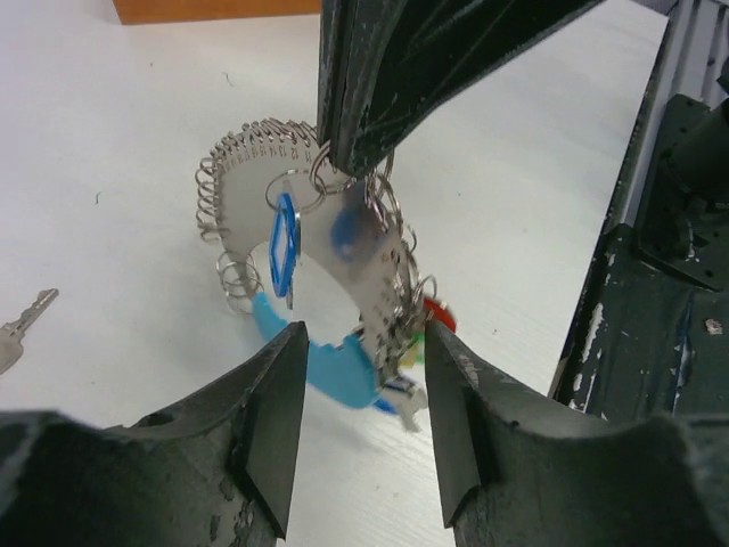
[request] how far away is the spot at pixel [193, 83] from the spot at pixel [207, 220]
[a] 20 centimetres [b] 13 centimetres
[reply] b
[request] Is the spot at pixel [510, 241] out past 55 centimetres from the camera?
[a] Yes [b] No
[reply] b
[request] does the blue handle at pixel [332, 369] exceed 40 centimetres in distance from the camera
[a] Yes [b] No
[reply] b
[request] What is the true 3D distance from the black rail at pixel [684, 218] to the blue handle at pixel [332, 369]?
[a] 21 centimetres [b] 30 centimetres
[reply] b
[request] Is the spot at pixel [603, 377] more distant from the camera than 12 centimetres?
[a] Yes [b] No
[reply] a
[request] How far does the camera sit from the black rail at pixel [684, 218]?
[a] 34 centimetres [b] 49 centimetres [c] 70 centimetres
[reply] a
